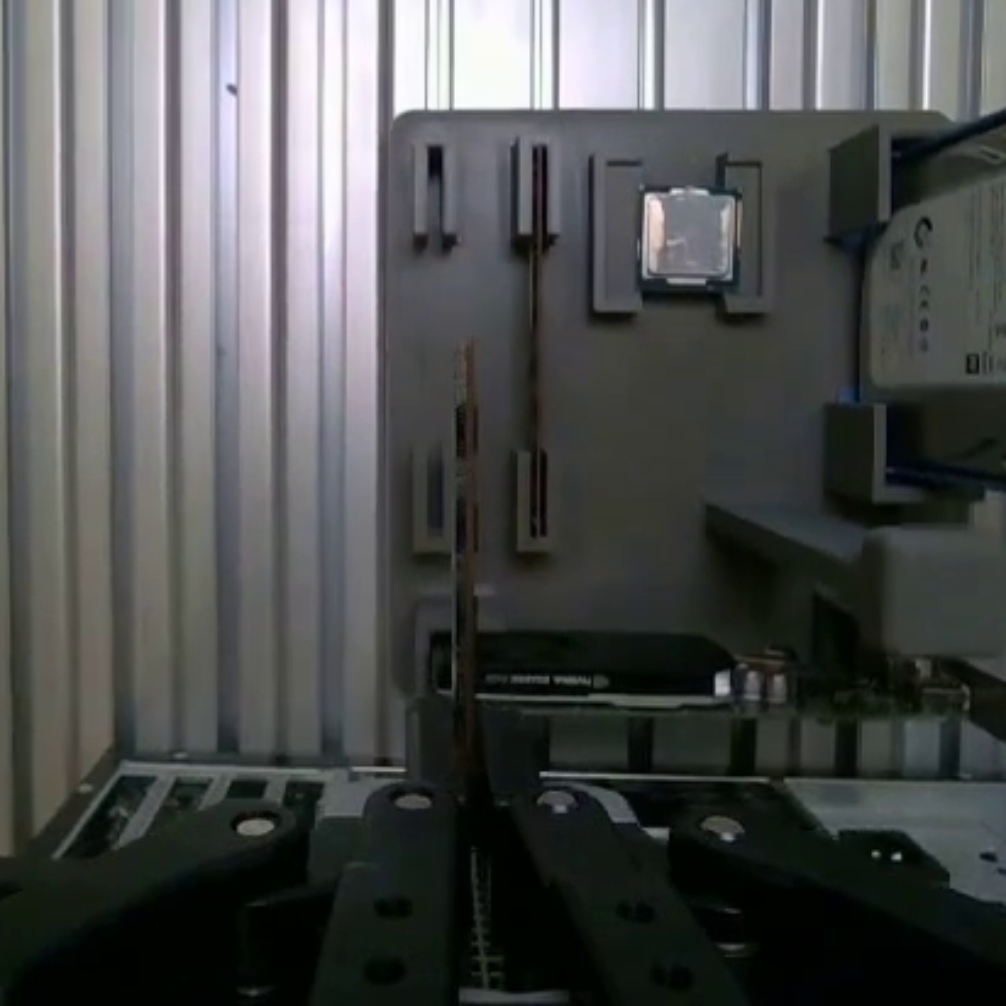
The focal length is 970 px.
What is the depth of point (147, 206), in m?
0.359
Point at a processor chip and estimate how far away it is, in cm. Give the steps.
Pixel: (689, 247)
Endpoints: (689, 189), (689, 289)
Size in the image = 289 - 189 = 100 px
Actual size ≈ 3.5 cm
Depth = focal length × actual size / size in the image = 970 × 3.5 / 100 = 34.0 cm
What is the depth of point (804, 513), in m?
0.333
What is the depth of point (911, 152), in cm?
31.5
